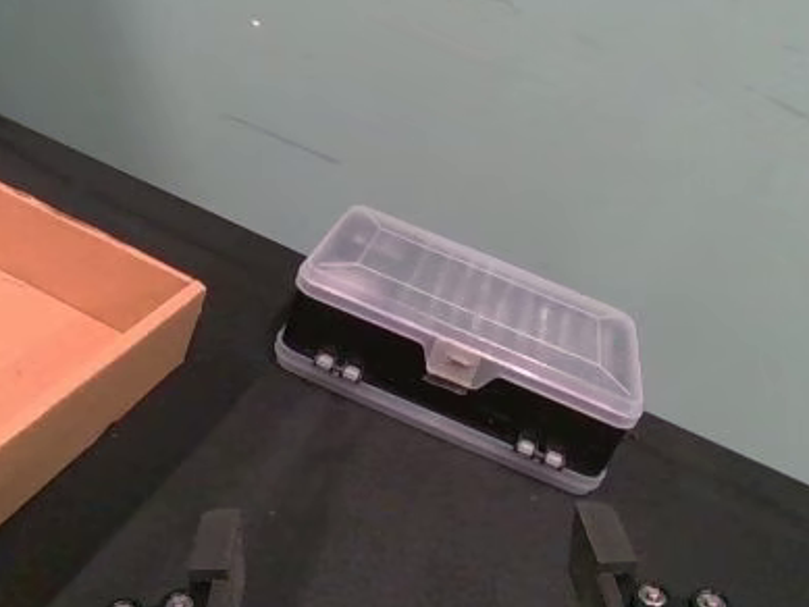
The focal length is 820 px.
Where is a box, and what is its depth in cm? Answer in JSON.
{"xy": [516, 368], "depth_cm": 34.4}
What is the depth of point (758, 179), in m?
0.616
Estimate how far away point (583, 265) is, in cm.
68.7
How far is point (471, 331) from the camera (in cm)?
35.4
